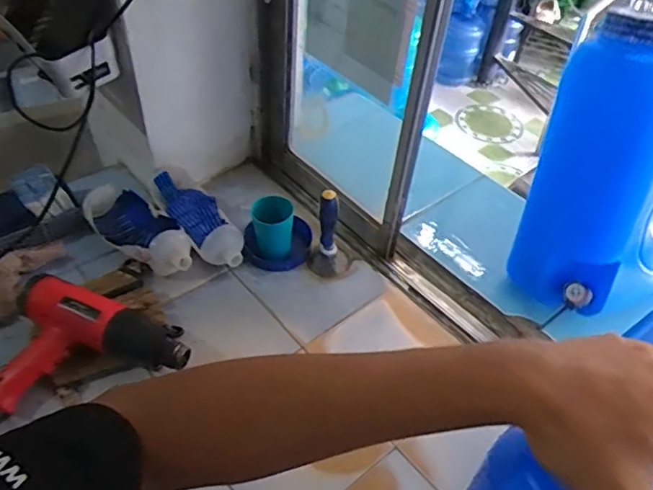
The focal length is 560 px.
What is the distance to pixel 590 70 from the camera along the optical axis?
755 mm

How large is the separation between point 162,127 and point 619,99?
0.82 meters

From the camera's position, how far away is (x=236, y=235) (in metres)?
0.99

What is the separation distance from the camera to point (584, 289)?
0.86 metres

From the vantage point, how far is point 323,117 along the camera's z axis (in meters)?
1.11

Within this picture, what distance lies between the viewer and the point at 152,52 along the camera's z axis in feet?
3.22

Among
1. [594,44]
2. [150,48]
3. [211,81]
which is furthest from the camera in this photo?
[211,81]

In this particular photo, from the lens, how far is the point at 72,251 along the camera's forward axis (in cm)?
103.0

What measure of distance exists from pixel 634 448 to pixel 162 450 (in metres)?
0.25

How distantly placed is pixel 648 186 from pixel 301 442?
0.64 m

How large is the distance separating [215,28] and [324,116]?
10.25 inches

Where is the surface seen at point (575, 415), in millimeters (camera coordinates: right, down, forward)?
(121, 83, 273)

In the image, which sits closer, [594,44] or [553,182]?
[594,44]

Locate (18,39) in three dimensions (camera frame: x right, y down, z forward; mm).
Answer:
(-553, -368, 1005)

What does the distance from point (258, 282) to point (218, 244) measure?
0.319ft

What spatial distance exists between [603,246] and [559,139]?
0.17 m

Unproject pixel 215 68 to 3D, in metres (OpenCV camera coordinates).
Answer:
(-0.220, -0.352, 1.114)

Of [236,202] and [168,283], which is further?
[236,202]

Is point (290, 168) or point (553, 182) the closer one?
point (553, 182)

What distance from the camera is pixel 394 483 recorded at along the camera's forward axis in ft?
2.35

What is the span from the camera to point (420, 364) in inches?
12.44

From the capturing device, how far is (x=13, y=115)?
1260 mm

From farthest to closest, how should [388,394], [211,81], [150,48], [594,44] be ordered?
[211,81]
[150,48]
[594,44]
[388,394]
